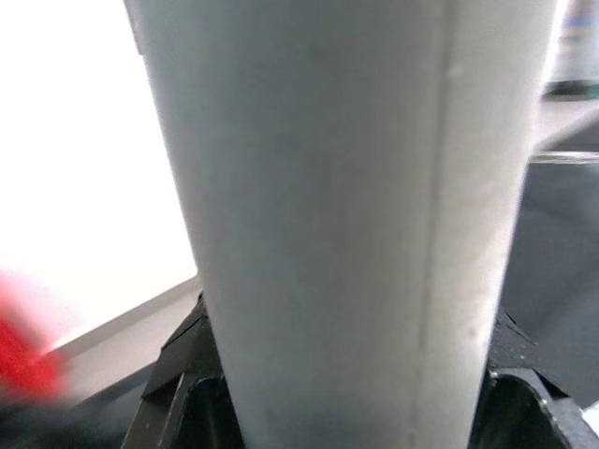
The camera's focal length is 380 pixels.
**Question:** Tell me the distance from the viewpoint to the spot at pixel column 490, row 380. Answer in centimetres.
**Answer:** Approx. 6.1 centimetres.

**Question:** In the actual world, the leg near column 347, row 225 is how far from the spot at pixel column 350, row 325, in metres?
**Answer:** Approx. 0.014 metres.

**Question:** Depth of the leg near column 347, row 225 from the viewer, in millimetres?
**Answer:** Approx. 42 millimetres.

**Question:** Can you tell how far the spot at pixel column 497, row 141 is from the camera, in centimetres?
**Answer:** Approx. 4.0 centimetres.

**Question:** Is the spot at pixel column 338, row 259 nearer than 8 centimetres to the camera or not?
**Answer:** Yes.

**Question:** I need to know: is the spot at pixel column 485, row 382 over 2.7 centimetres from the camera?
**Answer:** Yes.

